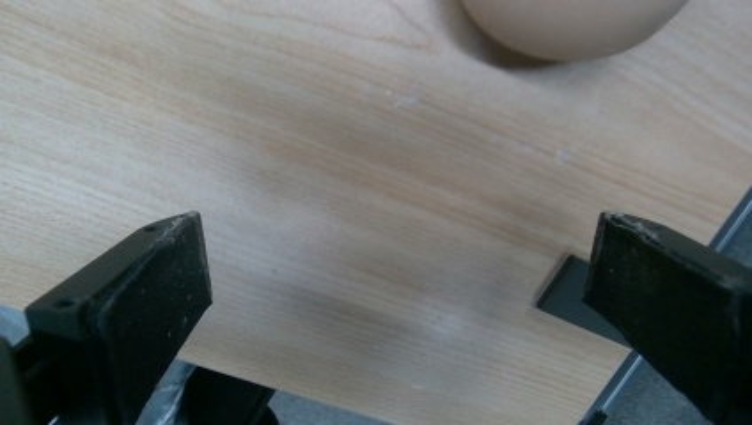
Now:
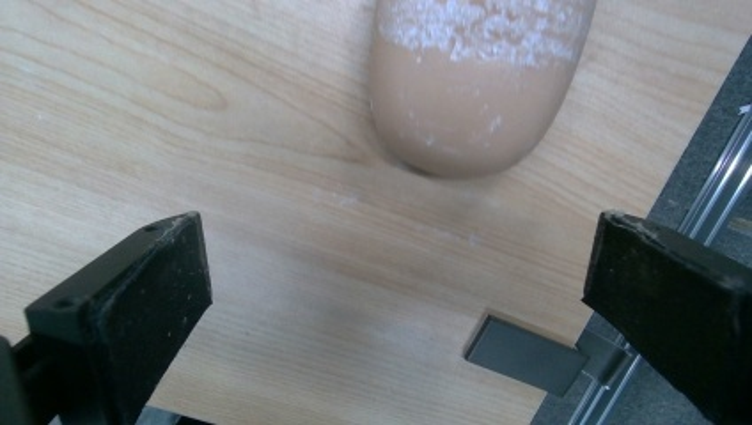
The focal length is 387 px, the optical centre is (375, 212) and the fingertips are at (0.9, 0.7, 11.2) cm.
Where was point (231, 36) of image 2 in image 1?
out of view
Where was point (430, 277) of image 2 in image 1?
[501, 204]
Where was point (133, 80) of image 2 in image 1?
out of view
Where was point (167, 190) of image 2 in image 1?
[176, 84]
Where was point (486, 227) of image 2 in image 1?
[579, 141]
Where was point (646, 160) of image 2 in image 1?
out of view
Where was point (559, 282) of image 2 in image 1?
[663, 215]
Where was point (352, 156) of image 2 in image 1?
[413, 40]
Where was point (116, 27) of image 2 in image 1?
out of view
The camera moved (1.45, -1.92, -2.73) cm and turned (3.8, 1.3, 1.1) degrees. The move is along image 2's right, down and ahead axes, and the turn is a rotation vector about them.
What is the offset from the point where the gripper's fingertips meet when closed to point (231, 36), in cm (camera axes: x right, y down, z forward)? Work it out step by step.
In image 1: out of view, so can't triangulate
Depth by eye ~ 11.9 cm
Right of the camera = (x - centre x) * depth / focal length = (231 - 375) * 11.9 / 387 = -4.4 cm
Down from the camera = (y - centre y) * depth / focal length = (36 - 212) * 11.9 / 387 = -5.4 cm
From the fingertips = (right, down, depth) - fingertips = (-4.4, -5.4, 11.9) - (0.9, 0.7, 11.2) = (-5.3, -6.1, 0.7) cm
Would the fingertips close on that exact spot? no
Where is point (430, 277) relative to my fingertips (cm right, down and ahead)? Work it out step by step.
In image 1: (501, 204)
Lens distortion: small
Corrected for the turn = (501, 204) rotated by (-3.8, -1.3, -1.1) degrees = (492, 227)
Shift in x = 492 - 430 = 62 px
Pixels from centre = 492 - 375 = 117 px
Depth = (focal length * move right - pixels from centre * move ahead) / shift = (387 * 1.45 - 117 * (-2.73)) / 62 = (561.15 - (-319.41)) / 62 = 880.56 / 62 = 14.2 cm
Right of the camera = (x - centre x) * depth / focal length = (430 - 375) * 14.2 / 387 = 2.0 cm
Down from the camera = (y - centre y) * depth / focal length = (277 - 212) * 14.2 / 387 = 2.4 cm
From the fingertips = (right, down, depth) - fingertips = (2.0, 2.4, 14.2) - (0.9, 0.7, 11.2) = (1.1, 1.7, 3.0) cm
Would the fingertips close on that exact spot? no
